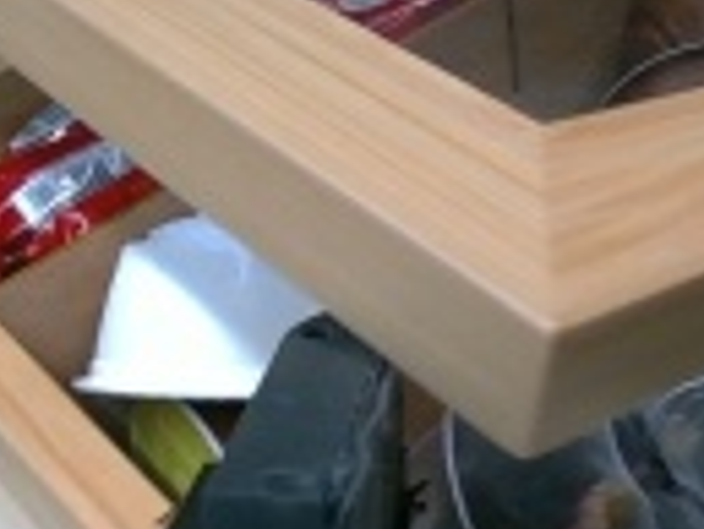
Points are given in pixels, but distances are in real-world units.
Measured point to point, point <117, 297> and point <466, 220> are 150 millimetres apart.
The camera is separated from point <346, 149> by 93 millimetres.
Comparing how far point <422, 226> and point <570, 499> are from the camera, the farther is point <570, 499>.
